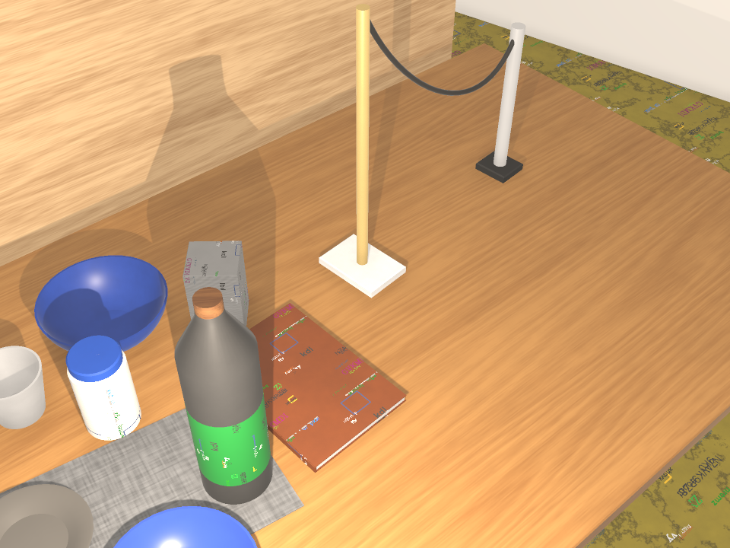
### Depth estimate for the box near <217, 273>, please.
The depth is 1175 millimetres.

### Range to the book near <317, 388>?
The depth is 1172 millimetres.

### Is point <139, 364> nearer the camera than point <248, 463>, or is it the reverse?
Going with point <248, 463>.

